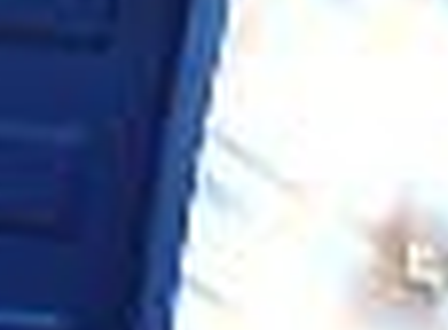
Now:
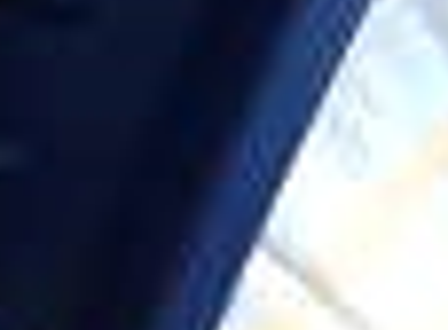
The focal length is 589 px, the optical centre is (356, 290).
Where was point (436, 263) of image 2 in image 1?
[381, 157]
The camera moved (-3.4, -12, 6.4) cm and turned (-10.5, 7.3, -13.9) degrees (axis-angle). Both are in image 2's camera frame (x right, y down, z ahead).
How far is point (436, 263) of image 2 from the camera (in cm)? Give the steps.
Same point in image 1: (381, 157)
Lens distortion: small
Corrected for the turn = (381, 157) rotated by (10.5, -7.3, 13.9) degrees = (352, 40)
Disparity in y = 40 - 263 = -223 px
Pixels from centre = 40 - 290 = -250 px
Depth = (focal length * move down - pixels from centre * move ahead) / disparity = (589 * (-12) - (-250) * 6.4) / (-223) = (-7068 - (-1600)) / (-223) = -5468 / (-223) = 24.5 cm
